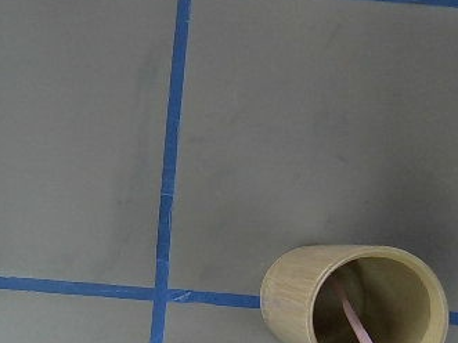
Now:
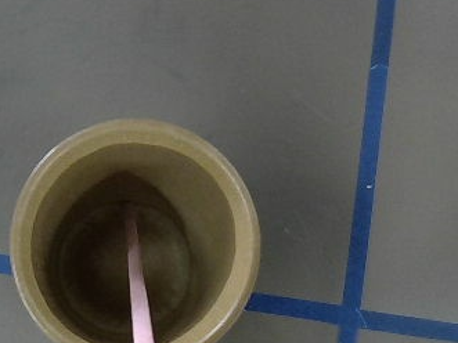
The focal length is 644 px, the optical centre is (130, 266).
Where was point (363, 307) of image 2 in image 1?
out of view
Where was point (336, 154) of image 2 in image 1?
[457, 207]
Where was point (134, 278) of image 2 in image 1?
[355, 324]
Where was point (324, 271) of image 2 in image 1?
[450, 290]
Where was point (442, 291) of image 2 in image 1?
out of view
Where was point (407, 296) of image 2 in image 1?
out of view
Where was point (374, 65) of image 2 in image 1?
out of view
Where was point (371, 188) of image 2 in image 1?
out of view
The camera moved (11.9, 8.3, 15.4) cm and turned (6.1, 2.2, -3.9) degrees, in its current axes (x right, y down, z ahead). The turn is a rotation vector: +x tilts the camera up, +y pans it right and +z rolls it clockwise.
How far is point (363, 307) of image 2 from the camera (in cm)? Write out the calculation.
Match in image 1: out of view, so can't triangulate
Estimated depth ≈ 33.6 cm
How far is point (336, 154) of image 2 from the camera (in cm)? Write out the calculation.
Match in image 1: (457, 207)
Lens distortion: small
Without the rotation = (457, 207) rotated by (-6.1, -2.2, 3.9) degrees = (427, 297)
Disparity in y = 297 - 154 = 143 px
Pixels from centre = 297 - 266 = 31 px
Depth = (focal length × move down - pixels from centre × move ahead) / disparity = (644 × 8.3 - 31 × 15.4) / 143 = (5345.2 - 477.4) / 143 = 4867.8 / 143 = 34.0 cm
